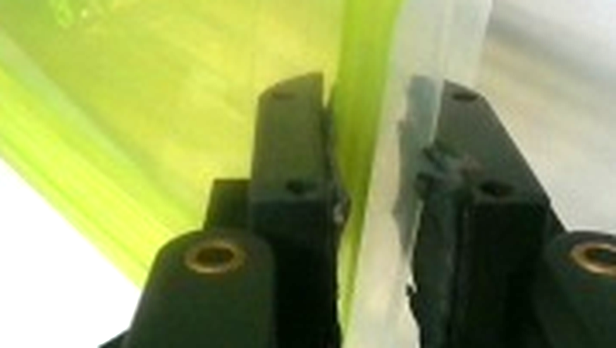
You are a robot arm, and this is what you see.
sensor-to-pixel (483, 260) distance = 7.7 cm.
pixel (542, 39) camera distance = 19.2 cm.
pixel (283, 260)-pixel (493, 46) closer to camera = Pixel (283, 260).
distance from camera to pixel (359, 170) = 9.4 cm.
